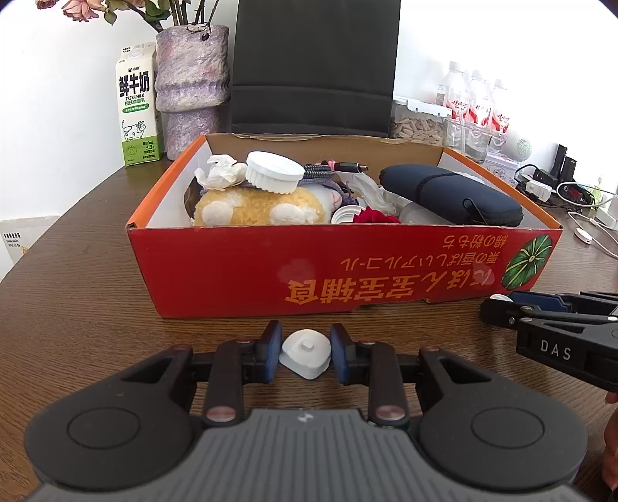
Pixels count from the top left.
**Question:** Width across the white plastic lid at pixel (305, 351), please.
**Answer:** Around 1.1 inches.

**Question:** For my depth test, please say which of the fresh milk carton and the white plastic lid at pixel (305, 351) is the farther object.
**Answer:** The fresh milk carton.

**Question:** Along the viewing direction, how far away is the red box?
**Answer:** Around 6.2 inches.

